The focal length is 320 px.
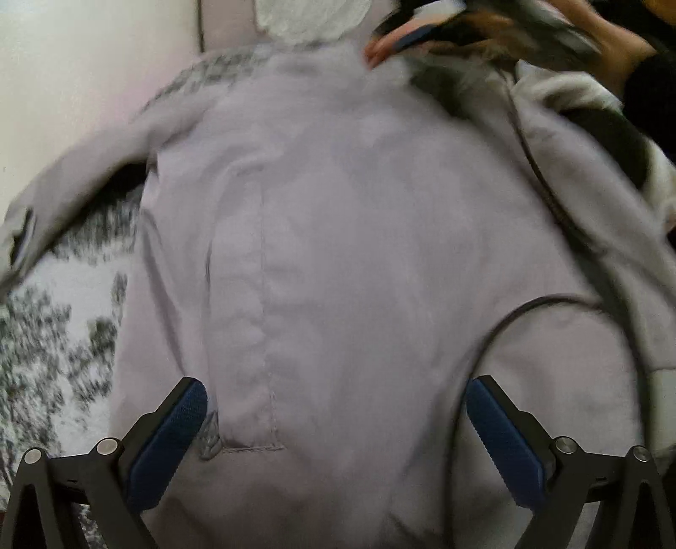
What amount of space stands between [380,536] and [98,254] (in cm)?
26.6

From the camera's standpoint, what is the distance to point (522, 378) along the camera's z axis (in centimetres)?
14.1

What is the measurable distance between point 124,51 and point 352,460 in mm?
982

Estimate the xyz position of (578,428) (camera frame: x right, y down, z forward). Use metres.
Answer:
(0.133, 0.080, 0.120)

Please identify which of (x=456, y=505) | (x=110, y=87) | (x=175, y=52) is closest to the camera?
(x=456, y=505)

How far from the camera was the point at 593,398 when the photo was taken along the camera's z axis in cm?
12.8

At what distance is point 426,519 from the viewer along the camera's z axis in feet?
0.342

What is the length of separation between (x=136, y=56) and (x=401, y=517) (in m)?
1.065

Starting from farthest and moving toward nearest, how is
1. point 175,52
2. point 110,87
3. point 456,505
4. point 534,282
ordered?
1. point 175,52
2. point 110,87
3. point 534,282
4. point 456,505

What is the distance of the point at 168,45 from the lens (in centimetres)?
73.5

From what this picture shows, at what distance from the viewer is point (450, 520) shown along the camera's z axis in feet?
0.336

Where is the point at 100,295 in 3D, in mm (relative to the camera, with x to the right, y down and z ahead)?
(-165, 9, 175)

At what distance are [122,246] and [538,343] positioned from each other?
11.60 inches

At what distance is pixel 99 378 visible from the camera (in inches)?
5.50

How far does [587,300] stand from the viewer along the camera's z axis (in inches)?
6.64

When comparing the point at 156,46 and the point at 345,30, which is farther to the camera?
the point at 345,30

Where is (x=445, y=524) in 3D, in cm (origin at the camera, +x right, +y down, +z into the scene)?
(4.8, 10.7, 10.2)

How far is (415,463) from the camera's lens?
12.2 centimetres

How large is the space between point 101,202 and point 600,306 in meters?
0.439

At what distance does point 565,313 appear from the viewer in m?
0.164

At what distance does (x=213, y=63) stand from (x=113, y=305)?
78.4 centimetres

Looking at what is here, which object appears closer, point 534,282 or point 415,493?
point 415,493

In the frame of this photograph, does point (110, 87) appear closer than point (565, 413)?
No
